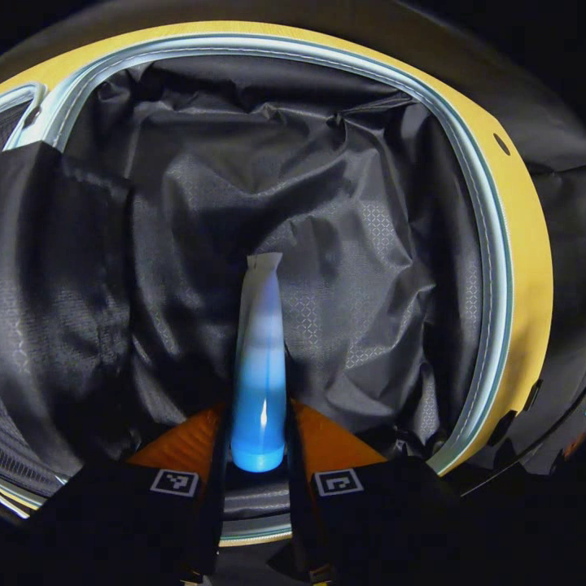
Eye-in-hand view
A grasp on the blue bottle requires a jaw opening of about 0.022 m.
